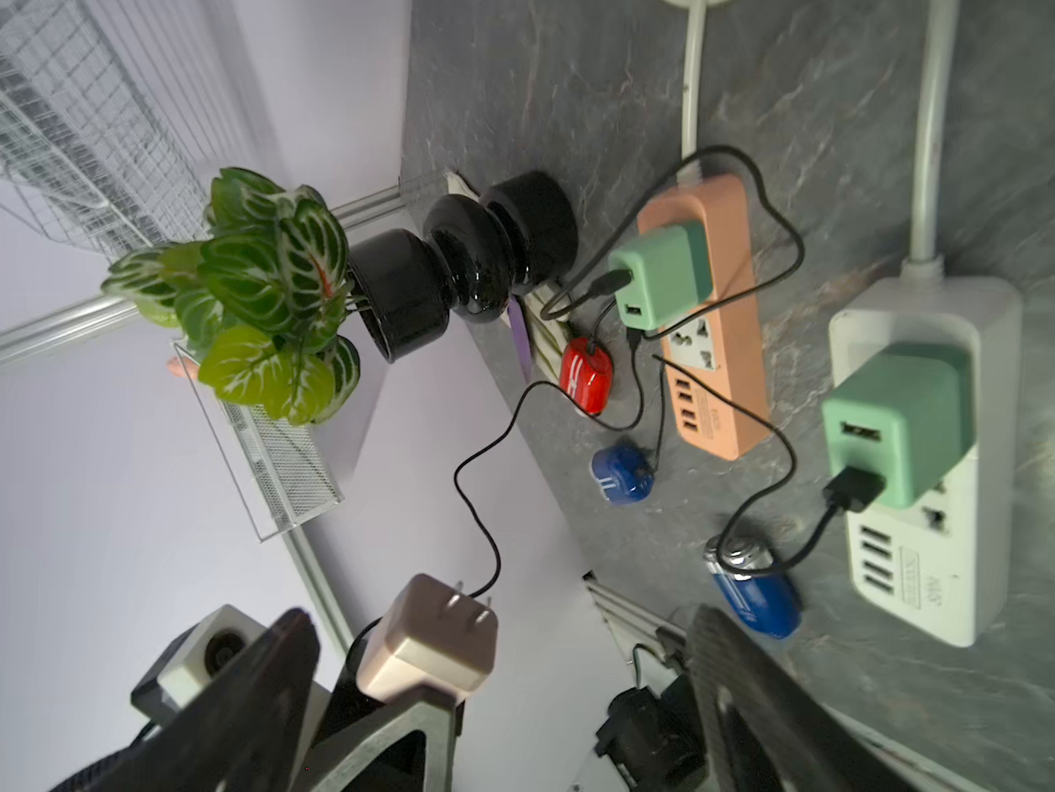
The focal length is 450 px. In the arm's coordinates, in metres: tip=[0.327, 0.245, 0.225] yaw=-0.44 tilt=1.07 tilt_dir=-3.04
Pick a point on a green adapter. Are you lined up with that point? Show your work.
Green adapter: at (900, 411)
Where the gripper would land if it went straight down: (997, 259)
Gap right in the picture ≈ 0.015 m, after correcting for the viewing angle (in raw pixels, the point is left of the landing spot)
Gap up in the picture ≈ -0.016 m
Picture right, in the arm's axes = (cos(yaw), sin(yaw)) = (cos(-0.44), sin(-0.44)) = (0.905, -0.426)
Picture up, in the arm's axes = (-sin(yaw), cos(yaw)) = (0.426, 0.905)
Move = gap right × picture right + gap up × picture up = 0.015 × (0.905, -0.426) + (-0.016) × (0.426, 0.905) = (0.007, -0.021) m
New position = tip + move = (0.327, 0.245) + (0.007, -0.021) = (0.334, 0.224) m
Length of the move = √(0.007² + (-0.021)²) = 0.022 m
Lined up (within 0.02 m)? 0.022 ≥ 0.02, so no
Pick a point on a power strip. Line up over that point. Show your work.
Power strip: at (931, 552)
Where the gripper would land if it went straight down: (997, 259)
Gap right in the picture ≈ 0.064 m, after correcting for the viewing angle (in raw pixels, the point is left of the landing spot)
Gap up in the picture ≈ -0.096 m
Picture right, in the arm's axes = (cos(yaw), sin(yaw)) = (cos(-0.44), sin(-0.44)) = (0.905, -0.426)
Picture up, in the arm's axes = (-sin(yaw), cos(yaw)) = (0.426, 0.905)
Move = gap right × picture right + gap up × picture up = 0.064 × (0.905, -0.426) + (-0.096) × (0.426, 0.905) = (0.017, -0.114) m
New position = tip + move = (0.327, 0.245) + (0.017, -0.114) = (0.344, 0.131) m
Length of the move = √(0.017² + (-0.114)²) = 0.115 m
Lined up before moving (within 0.02 m)? 0.115 ≥ 0.02, so no
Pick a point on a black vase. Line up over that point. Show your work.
Black vase: at (497, 245)
Where the gripper would land if it went straight down: (997, 259)
Gap right in the picture ≈ -0.229 m
Gap up in the picture ≈ -0.111 m, after correcting for the viewing angle (in raw pixels, the point is above the landing spot)
Picture right, in the arm's axes = (cos(yaw), sin(yaw)) = (cos(-0.44), sin(-0.44)) = (0.905, -0.426)
Picture up, in the arm's axes = (-sin(yaw), cos(yaw)) = (0.426, 0.905)
Move = gap right × picture right + gap up × picture up = -0.229 × (0.905, -0.426) + (-0.111) × (0.426, 0.905) = (-0.255, -0.003) m
New position = tip + move = (0.327, 0.245) + (-0.255, -0.003) = (0.072, 0.242) m
Length of the move = √((-0.255)² + (-0.003)²) = 0.255 m
Lined up before moving (within 0.02 m)? 0.255 ≥ 0.02, so no
